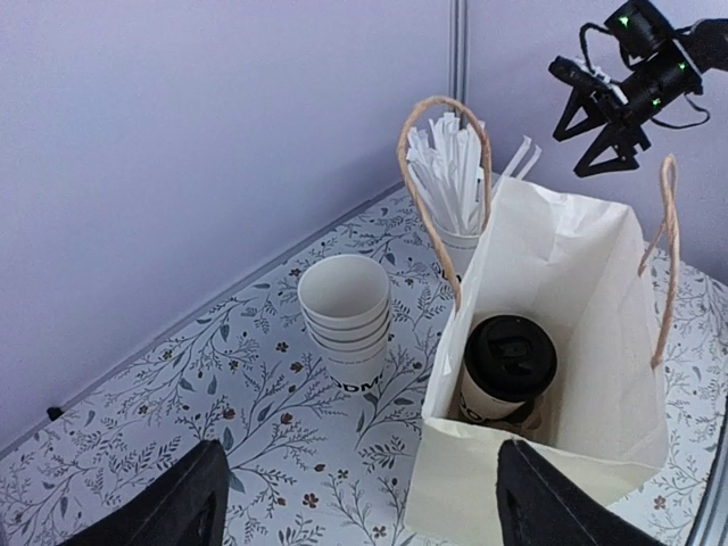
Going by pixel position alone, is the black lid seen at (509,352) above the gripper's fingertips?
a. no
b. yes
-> b
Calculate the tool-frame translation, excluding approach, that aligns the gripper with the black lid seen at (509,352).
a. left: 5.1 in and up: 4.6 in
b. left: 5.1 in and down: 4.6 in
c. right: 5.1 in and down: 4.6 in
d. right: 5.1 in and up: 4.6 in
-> c
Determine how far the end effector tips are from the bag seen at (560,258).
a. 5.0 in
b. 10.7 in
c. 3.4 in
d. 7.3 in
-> b
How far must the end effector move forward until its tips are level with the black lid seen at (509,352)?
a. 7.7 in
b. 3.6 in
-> a
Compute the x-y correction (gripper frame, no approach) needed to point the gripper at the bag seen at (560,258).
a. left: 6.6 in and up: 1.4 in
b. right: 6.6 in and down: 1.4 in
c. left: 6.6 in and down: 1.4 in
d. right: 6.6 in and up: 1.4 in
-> b
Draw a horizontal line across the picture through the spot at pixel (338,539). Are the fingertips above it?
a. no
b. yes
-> b
